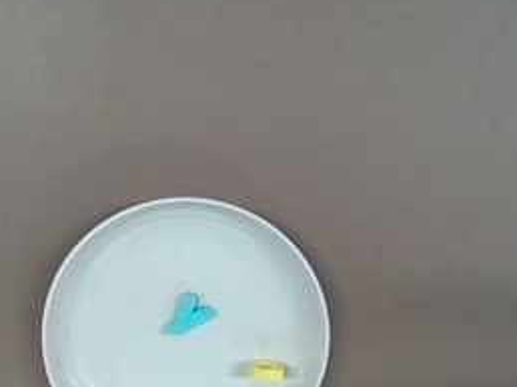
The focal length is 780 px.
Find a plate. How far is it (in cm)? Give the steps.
Location: (183, 291)
Opposite edges: (43, 336), (329, 336)
Span in the image = 329 - 43 = 286 px
True span ≈ 19.8 cm
Depth = focal length · true span / span in the image = 780 · 19.8 / 286 = 54.0 cm
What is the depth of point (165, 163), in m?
0.533
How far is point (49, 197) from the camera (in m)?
0.538
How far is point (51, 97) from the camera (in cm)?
52.3
